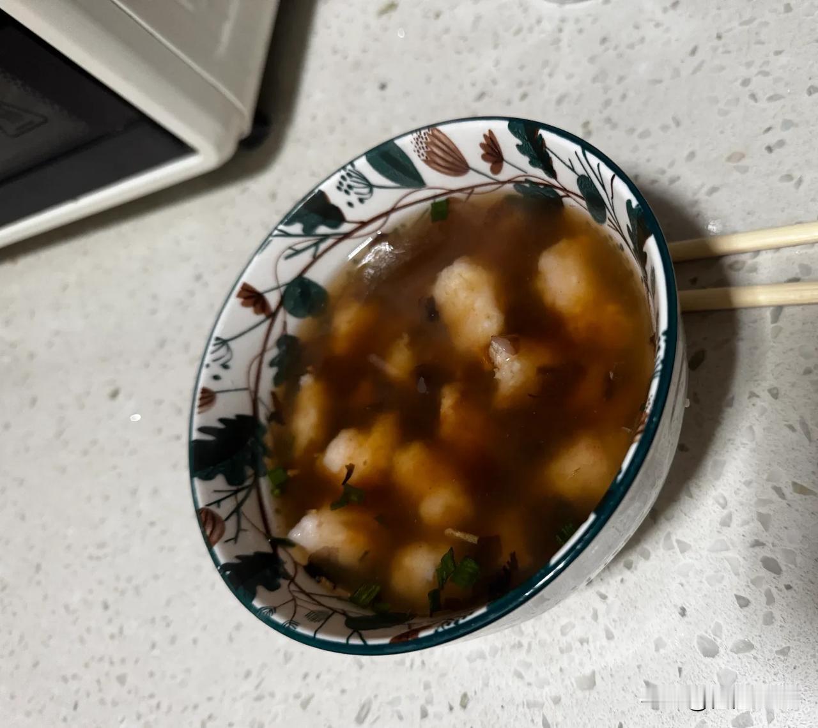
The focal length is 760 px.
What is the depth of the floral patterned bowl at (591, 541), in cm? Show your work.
Opposite edges: (443, 122), (443, 643)
Actual span ≈ 16.0 cm
Span in the image = 643 − 122 = 521 px
Distance from the camera = focal length × actual span ÷ span in the image = 760 × 16.0 ÷ 521 = 23.3 cm
